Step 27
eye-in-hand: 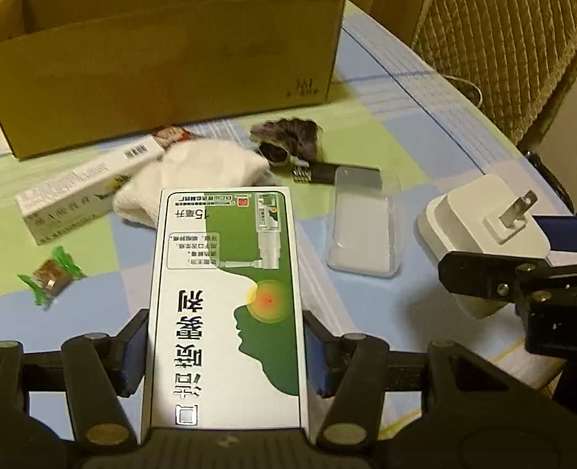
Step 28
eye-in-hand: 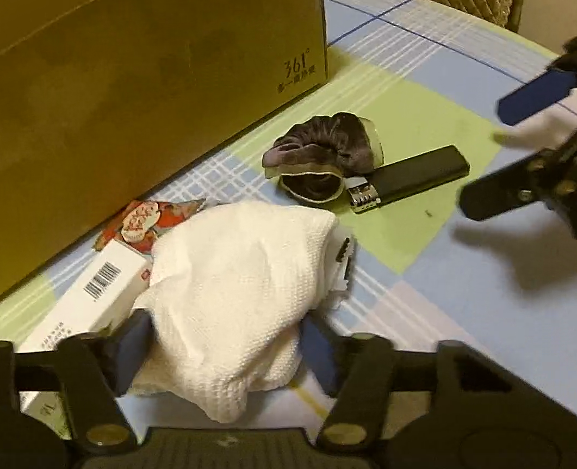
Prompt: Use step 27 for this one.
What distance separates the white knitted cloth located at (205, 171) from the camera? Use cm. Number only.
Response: 28.9

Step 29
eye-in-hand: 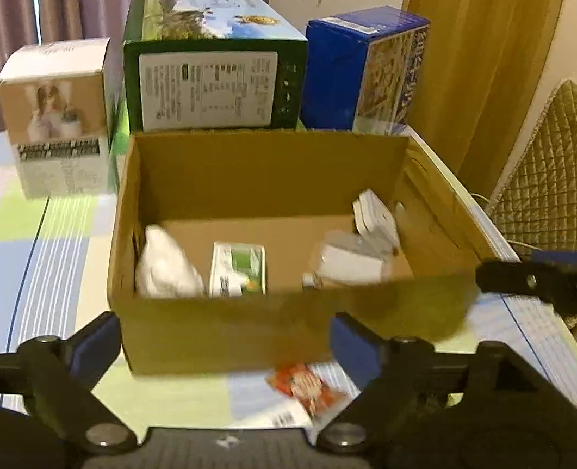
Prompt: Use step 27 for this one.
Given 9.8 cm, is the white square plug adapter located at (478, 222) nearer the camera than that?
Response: No.

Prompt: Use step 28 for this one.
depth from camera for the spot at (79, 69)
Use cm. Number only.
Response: 16.3

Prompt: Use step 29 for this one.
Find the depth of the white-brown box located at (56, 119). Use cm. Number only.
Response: 41.7

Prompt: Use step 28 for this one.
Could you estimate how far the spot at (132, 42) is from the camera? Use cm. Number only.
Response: 17.3

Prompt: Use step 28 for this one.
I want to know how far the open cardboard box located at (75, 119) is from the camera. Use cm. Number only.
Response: 17.8

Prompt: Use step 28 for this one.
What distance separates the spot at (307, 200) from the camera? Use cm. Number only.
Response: 22.5

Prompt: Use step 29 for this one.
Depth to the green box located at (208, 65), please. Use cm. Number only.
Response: 40.6

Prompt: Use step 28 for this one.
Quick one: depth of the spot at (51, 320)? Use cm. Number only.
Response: 16.0

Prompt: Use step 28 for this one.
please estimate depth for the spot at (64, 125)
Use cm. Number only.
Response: 17.5

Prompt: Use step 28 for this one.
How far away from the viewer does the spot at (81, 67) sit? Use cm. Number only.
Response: 16.2

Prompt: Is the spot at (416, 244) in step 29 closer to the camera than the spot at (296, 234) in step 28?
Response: No.

